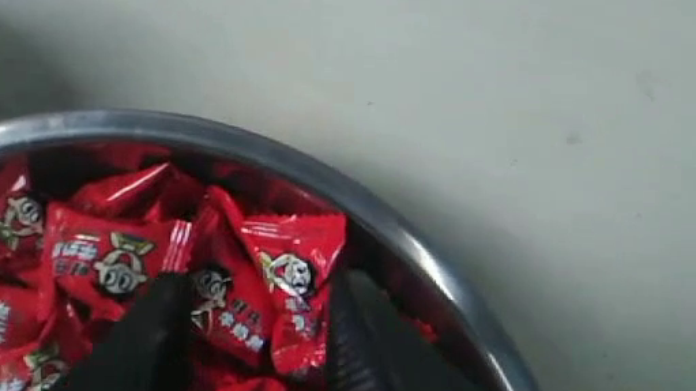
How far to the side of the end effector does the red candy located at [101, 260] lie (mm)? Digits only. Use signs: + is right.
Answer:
-39
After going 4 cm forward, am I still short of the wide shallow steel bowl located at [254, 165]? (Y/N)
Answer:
Y.
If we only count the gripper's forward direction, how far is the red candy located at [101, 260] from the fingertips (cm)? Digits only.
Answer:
4.4
